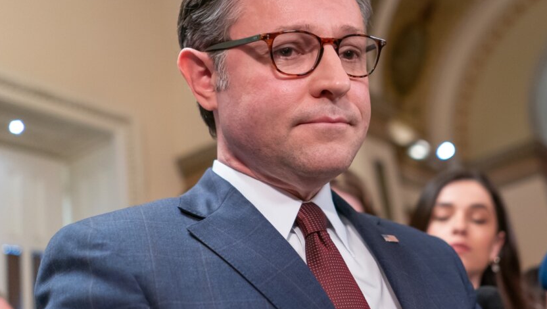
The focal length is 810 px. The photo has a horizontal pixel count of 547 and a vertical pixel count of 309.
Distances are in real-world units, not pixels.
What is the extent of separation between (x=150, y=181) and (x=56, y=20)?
1.51 metres

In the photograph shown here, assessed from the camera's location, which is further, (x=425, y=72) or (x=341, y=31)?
(x=425, y=72)

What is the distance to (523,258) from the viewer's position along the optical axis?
852cm

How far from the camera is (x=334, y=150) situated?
55.3 inches

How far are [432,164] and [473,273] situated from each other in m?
5.19

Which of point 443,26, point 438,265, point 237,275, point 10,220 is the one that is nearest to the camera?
point 237,275

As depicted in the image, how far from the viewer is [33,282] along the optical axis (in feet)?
18.2

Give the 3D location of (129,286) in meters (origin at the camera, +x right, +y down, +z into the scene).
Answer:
(-0.22, 0.20, 1.26)

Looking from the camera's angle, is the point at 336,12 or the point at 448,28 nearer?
the point at 336,12

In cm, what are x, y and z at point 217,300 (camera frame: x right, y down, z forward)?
(-9, 23, 128)

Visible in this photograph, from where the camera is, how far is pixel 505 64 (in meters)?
8.96

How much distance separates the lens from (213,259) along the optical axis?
4.41 ft

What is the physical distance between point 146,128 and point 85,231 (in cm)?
545

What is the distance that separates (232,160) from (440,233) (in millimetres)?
1926

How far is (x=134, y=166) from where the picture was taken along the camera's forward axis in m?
6.43

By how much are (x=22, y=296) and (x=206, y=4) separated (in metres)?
4.32

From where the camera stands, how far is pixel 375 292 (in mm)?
1469

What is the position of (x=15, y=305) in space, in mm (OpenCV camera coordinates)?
(-1699, 995, 5417)

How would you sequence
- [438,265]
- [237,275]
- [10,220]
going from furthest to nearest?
[10,220] → [438,265] → [237,275]

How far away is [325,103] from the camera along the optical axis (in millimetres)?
1418

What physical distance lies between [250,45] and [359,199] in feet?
6.95

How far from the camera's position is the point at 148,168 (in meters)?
6.70

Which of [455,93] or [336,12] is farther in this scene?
[455,93]
